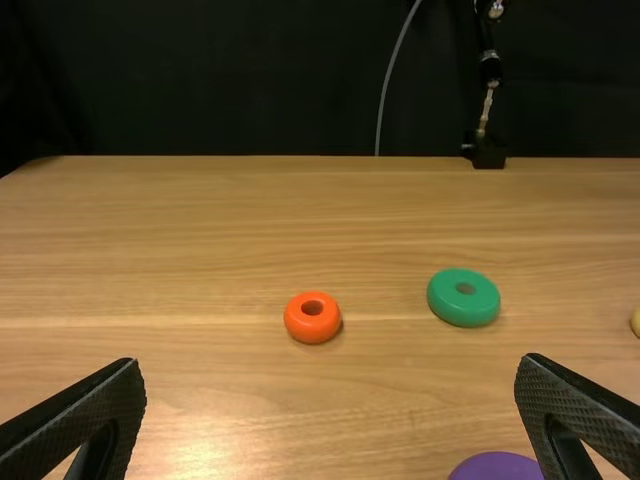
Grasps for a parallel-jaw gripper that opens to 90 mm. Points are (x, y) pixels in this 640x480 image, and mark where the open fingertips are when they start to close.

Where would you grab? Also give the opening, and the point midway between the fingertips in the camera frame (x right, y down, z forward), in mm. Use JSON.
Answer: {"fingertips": [[270, 324], [354, 324]], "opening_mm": 64, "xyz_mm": [-9, 67, 301]}

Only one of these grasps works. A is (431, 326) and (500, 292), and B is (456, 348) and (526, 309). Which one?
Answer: A

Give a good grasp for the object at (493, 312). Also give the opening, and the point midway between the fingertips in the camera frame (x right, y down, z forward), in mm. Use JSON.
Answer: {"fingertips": [[414, 288], [512, 317]], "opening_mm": 80, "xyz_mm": [115, 54, 325]}

